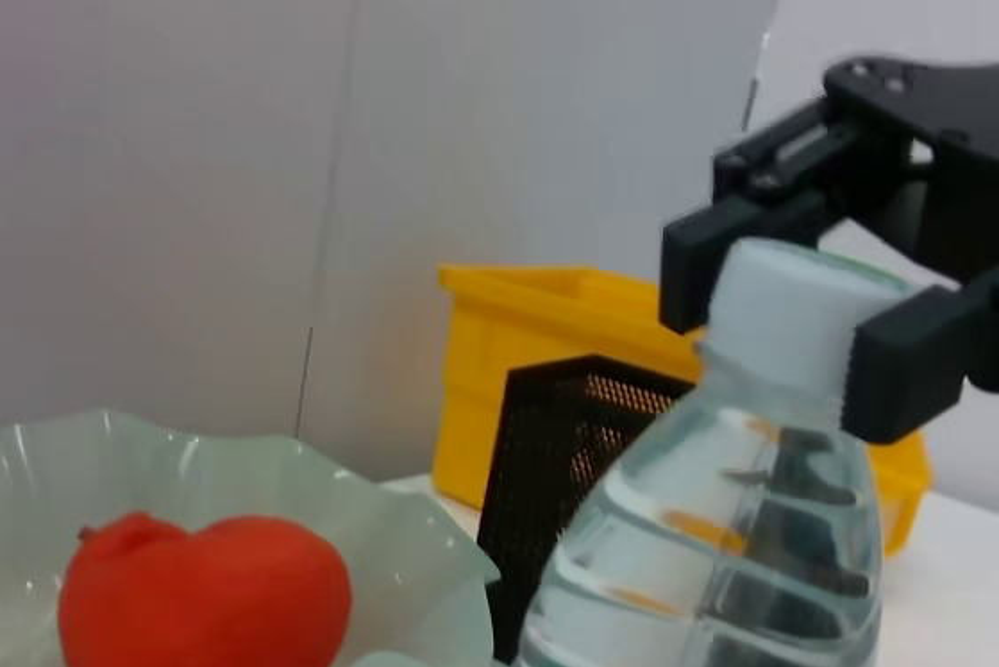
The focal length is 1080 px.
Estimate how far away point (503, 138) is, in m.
0.631
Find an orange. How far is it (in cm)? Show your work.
Position in the image: (202, 617)
Edges: (59, 625), (345, 633)
Size in the image = √((345 − 59)² + (633 − 625)²) = 286 px
True size ≈ 8.2 cm
Distance = focal length × true size ÷ size in the image = 1080 × 8.2 ÷ 286 = 31.0 cm
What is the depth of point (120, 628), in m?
0.292
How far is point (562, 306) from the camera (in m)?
0.500
